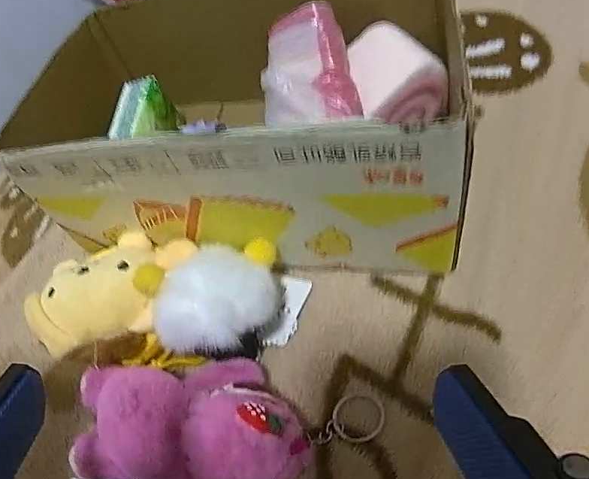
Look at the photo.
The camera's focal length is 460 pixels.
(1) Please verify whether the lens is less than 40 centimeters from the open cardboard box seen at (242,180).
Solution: yes
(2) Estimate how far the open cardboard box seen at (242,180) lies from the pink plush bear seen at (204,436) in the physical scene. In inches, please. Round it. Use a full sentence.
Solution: The distance from the pink plush bear seen at (204,436) to the open cardboard box seen at (242,180) is 4 inches.
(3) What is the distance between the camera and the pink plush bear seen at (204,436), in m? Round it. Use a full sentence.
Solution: In this image, the depth of the pink plush bear seen at (204,436) is roughly 0.17 meters.
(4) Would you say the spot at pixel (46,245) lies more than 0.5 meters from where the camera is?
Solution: no
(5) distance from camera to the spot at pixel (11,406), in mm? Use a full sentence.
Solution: Measured from the camera, the spot at pixel (11,406) is 80 millimeters away.
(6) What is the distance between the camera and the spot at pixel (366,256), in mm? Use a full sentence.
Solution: From the viewpoint of this photo, the spot at pixel (366,256) is 235 millimeters away.
